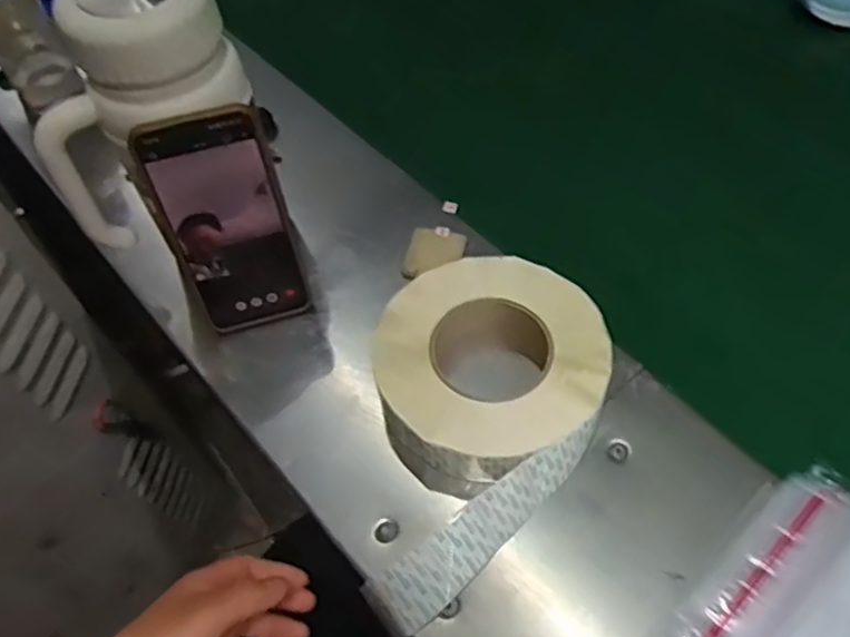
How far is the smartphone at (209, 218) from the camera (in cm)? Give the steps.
Opposite edges: (190, 114), (248, 328)
True size across the line of sight ≈ 15.0 cm
Apparent size = √((248 - 190)² + (328 - 114)²) = 222 px
Focal length ≈ 690 px
Distance = focal length × true size / apparent size = 690 × 15.0 / 222 = 46.6 cm
